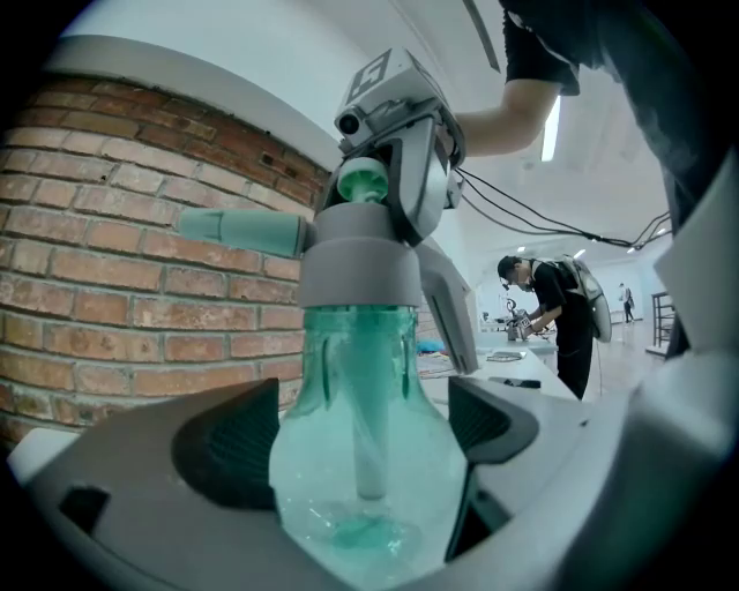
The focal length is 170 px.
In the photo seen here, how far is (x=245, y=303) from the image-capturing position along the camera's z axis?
1.017ft

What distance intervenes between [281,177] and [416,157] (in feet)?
1.54

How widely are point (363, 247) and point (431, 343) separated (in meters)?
0.97

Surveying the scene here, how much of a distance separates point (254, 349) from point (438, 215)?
383 mm

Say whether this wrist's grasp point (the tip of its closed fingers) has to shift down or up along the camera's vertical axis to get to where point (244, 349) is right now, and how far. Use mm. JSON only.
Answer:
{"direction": "down", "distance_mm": 53}

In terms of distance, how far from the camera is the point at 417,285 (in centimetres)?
8.1

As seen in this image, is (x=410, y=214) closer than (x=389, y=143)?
Yes

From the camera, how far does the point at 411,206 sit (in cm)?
7.1

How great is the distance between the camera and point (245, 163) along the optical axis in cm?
30.9

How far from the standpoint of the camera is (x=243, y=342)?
0.971 feet

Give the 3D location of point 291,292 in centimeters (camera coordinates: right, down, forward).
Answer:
(-18.2, -0.7, 39.9)

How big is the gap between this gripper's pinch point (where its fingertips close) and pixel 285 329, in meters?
0.33

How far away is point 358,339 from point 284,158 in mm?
570

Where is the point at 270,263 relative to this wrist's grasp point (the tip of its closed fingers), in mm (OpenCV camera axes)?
(-226, -125, 253)

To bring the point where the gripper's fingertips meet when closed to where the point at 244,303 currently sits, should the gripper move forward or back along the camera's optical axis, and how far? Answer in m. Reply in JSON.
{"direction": "forward", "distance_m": 0.198}

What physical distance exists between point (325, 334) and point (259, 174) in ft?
1.58

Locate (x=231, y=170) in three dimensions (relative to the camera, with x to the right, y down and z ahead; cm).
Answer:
(-30.8, -28.5, 28.4)

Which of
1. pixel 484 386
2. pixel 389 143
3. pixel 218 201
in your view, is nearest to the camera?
pixel 484 386

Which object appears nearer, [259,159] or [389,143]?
[389,143]

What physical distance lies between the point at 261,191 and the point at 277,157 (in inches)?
5.25

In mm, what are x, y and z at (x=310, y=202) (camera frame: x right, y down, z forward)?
(-168, -273, 463)

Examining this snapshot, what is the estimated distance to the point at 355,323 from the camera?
70mm

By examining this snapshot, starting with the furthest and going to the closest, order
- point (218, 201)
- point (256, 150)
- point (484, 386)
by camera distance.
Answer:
point (256, 150) → point (218, 201) → point (484, 386)

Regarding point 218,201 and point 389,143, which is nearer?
point 389,143

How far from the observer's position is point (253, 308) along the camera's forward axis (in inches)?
12.72

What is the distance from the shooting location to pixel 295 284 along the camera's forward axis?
0.41 meters

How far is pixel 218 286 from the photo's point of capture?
0.27m
